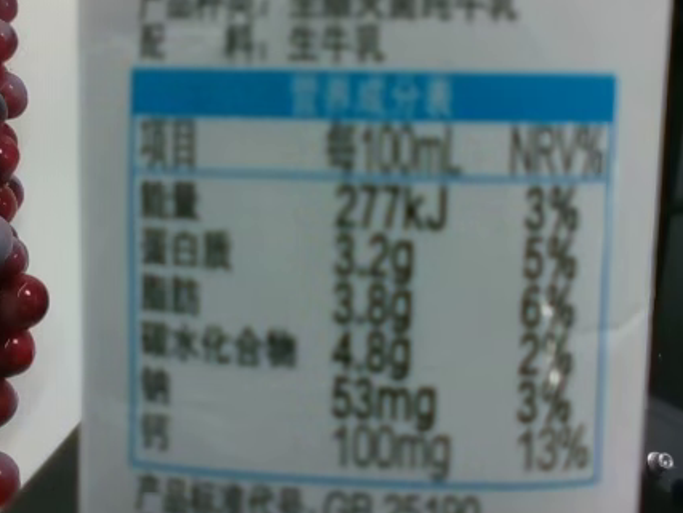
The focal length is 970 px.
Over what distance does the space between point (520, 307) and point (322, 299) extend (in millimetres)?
13

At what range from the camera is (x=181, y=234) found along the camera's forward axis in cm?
6.7

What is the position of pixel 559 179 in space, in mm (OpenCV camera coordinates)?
(15, -5, 66)

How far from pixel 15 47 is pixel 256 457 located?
1.138ft

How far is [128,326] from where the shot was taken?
0.069m

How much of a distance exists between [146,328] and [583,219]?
31 millimetres

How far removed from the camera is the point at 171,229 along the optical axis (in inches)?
2.65

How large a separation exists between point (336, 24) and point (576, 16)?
0.016 m

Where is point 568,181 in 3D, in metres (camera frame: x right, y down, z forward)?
(0.015, -0.005, 0.067)

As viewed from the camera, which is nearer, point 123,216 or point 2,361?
point 123,216

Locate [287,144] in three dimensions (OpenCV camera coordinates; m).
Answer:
(-0.004, -0.008, 0.066)

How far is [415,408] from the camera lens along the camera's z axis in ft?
0.222

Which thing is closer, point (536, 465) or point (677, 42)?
point (536, 465)

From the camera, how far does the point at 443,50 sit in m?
0.065

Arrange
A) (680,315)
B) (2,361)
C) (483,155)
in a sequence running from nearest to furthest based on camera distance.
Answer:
(483,155)
(2,361)
(680,315)

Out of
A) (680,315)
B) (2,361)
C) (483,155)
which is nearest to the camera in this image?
(483,155)

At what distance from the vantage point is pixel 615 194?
0.067 metres

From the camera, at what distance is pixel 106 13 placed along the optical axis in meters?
0.067

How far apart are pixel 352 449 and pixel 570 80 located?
0.095 ft

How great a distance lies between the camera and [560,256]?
0.067m

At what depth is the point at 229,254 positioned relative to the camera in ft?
0.220

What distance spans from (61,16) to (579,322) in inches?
15.29

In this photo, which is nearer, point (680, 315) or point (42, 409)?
point (42, 409)
